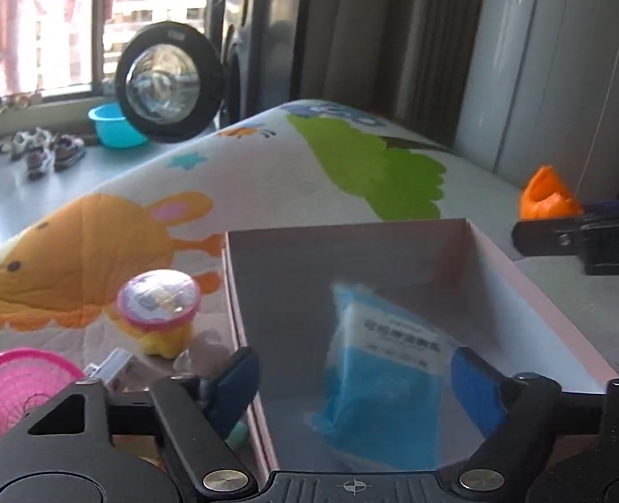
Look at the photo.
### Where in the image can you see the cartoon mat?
328,155

